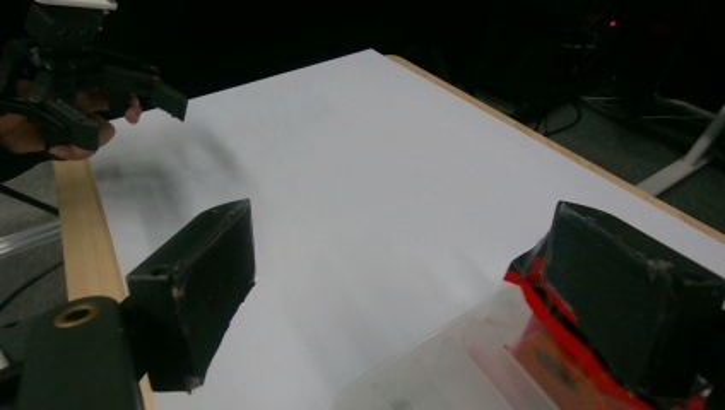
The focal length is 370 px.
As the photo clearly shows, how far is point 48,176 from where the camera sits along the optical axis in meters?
1.423

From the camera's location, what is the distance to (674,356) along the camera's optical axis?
63 millimetres

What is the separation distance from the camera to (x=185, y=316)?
64 mm

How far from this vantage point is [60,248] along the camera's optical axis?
47.01 inches

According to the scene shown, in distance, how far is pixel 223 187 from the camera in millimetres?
431

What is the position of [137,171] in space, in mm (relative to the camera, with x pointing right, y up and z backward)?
(-274, 40, -452)

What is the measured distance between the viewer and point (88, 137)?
27.6 cm

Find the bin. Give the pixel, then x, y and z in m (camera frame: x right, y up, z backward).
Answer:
(428, 376), at (0.046, -0.118, -0.254)

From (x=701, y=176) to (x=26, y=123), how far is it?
1.885m

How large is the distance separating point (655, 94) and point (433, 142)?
6.150 feet

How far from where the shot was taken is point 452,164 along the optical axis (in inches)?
18.03

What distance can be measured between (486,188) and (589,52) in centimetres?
159.1

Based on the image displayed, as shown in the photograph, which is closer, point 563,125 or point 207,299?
point 207,299

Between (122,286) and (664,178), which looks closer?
(122,286)

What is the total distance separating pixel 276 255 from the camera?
359 mm

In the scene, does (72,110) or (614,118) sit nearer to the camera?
(72,110)

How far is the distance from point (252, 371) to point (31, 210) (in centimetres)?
149.6

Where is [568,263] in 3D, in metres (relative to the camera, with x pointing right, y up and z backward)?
(0.050, -0.014, -0.089)
